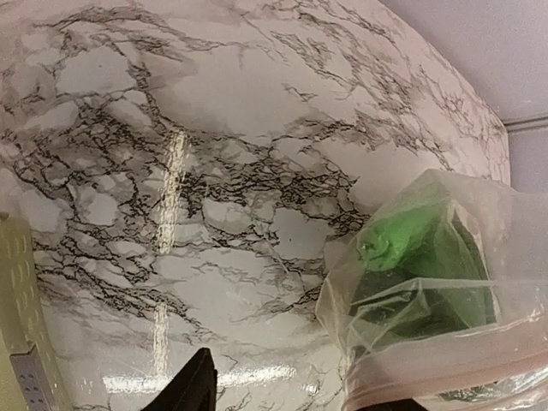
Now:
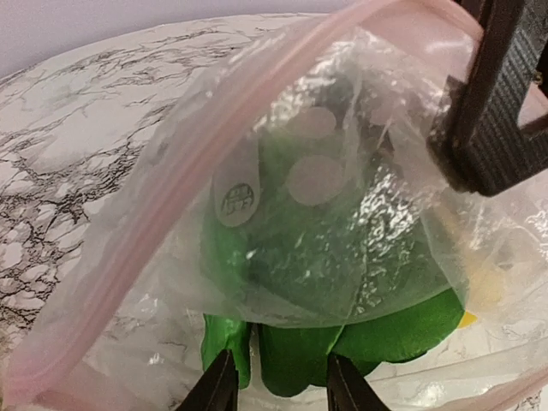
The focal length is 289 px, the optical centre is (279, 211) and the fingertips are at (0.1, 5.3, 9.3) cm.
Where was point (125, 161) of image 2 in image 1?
[260, 171]
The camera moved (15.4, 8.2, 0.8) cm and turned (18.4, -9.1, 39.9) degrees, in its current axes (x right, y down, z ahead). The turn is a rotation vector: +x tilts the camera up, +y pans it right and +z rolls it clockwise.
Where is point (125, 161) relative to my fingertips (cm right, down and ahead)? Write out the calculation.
Same point in image 1: (260, 171)
Lens distortion: too large to triangulate
Depth by eye ≈ 21.4 cm
Right of the camera ≈ -12.8 cm
Down from the camera ≈ -4.1 cm
Offset = (right, down, depth) - fingertips = (-12.8, -4.1, 21.4) - (0.1, 5.3, 9.3) = (-12.9, -9.4, 12.1) cm
Between the fingers? no
